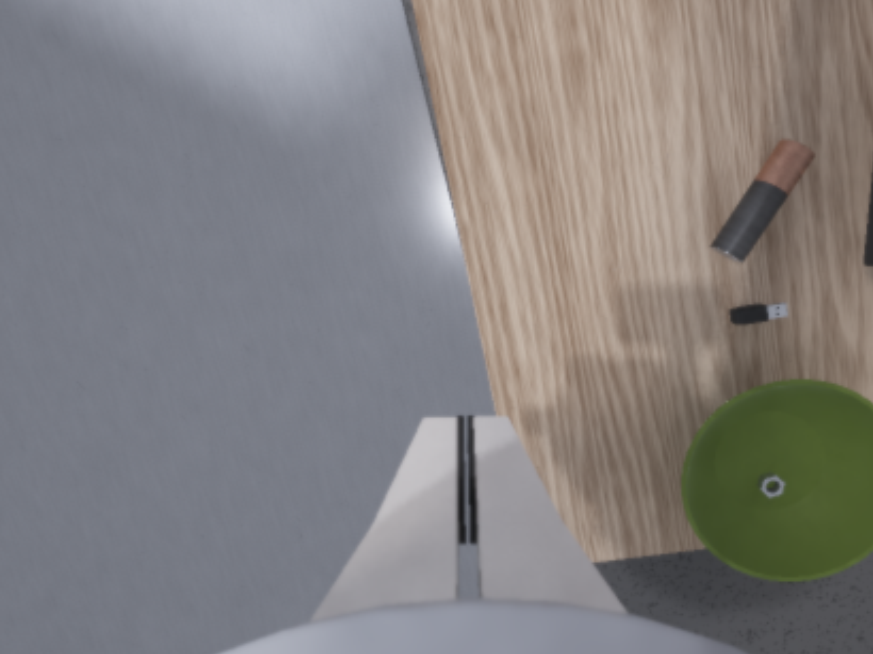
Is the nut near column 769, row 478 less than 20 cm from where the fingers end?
no
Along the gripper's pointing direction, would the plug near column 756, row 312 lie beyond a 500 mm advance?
no
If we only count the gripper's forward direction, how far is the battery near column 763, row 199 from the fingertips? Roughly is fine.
Roughly 22 cm.
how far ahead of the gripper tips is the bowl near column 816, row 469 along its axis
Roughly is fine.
18 cm.
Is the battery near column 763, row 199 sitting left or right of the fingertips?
Should be right.
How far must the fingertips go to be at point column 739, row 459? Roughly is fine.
31 cm.
